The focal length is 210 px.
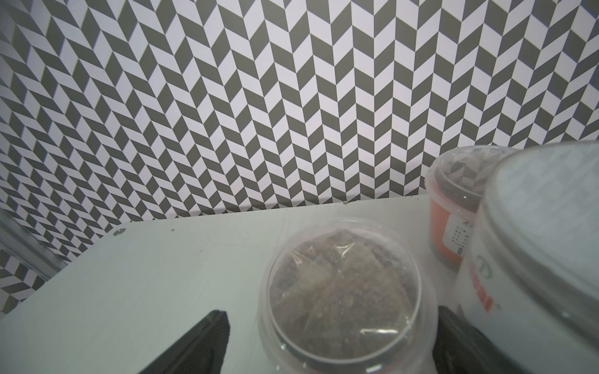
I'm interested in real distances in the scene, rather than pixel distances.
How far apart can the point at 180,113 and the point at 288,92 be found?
0.521 ft

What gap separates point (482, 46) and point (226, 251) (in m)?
0.371

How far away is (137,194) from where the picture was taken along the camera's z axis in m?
0.370

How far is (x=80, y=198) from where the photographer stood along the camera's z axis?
0.374 metres

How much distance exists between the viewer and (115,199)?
0.376 m

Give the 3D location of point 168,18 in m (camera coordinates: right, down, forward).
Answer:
(-0.172, -0.193, 0.243)

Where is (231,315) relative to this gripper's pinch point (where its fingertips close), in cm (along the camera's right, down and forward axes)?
(-6.8, 3.3, 6.2)

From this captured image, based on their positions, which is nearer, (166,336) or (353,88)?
(166,336)

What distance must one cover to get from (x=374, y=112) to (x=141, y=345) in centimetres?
33.4

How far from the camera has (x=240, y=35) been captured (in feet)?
0.829

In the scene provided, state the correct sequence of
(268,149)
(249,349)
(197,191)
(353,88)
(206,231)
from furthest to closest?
(197,191), (268,149), (353,88), (206,231), (249,349)

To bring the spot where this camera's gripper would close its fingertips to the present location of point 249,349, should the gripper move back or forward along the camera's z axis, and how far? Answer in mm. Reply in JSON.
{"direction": "forward", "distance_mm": 42}

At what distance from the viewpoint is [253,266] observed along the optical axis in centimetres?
19.0

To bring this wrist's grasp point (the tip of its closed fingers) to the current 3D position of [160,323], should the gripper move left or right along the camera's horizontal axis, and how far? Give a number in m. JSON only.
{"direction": "left", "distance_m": 0.124}

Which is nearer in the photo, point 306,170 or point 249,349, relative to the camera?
point 249,349

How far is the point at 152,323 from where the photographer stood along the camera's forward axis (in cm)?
16.0

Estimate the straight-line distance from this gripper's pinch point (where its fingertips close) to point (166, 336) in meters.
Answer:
0.134

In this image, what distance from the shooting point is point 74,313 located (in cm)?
17.9

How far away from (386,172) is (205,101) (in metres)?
0.293

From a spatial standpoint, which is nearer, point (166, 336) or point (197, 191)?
point (166, 336)

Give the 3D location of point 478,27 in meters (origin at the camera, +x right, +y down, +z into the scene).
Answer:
(0.192, -0.186, 0.246)

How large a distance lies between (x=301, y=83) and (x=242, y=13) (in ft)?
0.314

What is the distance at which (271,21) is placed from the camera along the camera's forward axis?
0.245 metres

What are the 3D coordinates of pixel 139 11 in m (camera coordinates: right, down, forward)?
(-0.202, -0.196, 0.240)

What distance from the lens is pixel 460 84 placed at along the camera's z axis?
278mm

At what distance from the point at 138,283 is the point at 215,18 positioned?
0.278 m

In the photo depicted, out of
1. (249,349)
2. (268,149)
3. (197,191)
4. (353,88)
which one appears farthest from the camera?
(197,191)
